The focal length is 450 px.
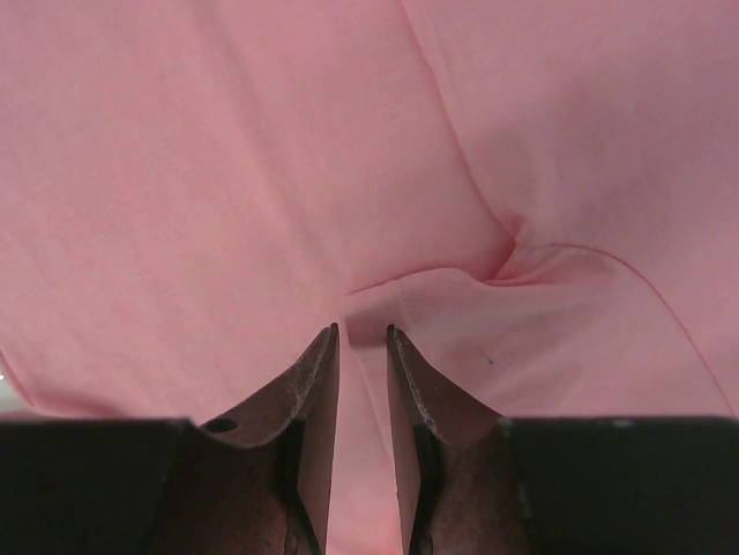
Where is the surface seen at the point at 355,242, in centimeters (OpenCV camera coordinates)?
(-0.4, -1.2, 15.5)

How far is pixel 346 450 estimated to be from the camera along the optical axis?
0.604ft

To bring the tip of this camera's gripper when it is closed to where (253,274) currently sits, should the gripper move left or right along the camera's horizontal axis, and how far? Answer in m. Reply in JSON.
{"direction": "left", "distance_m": 0.038}

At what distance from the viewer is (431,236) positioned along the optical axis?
0.155 meters

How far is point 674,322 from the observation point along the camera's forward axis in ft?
0.550

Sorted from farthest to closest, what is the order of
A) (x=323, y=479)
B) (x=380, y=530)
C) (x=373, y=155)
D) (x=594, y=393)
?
(x=380, y=530) → (x=594, y=393) → (x=373, y=155) → (x=323, y=479)

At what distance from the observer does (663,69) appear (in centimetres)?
13.9

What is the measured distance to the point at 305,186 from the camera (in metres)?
0.148

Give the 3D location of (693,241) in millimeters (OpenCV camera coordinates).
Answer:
(115, -13, 157)

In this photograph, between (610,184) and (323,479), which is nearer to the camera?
(323,479)

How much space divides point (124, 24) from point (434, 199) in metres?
0.108

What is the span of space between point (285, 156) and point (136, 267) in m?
0.066

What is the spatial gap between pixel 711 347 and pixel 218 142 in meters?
0.195

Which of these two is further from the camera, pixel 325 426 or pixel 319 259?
pixel 319 259

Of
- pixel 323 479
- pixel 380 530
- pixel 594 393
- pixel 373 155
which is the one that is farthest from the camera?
pixel 380 530

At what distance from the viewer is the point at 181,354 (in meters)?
0.168

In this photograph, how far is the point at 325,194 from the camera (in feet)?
0.490

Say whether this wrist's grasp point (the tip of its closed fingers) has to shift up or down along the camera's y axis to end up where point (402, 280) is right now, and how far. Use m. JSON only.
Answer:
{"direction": "up", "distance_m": 0.020}

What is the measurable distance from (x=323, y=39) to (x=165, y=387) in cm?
13.6

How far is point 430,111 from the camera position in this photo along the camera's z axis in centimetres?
14.2

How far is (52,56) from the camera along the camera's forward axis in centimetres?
13.4

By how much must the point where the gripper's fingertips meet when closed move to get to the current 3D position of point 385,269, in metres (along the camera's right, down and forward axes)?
(0.008, -0.024, 0.010)

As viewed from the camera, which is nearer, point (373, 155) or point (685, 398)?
point (373, 155)

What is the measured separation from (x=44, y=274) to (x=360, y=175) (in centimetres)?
11.6

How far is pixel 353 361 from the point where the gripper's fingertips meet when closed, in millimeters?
24

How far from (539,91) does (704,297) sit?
9.9 centimetres

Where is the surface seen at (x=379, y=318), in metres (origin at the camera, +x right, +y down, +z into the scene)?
(0.004, 0.014, 0.164)
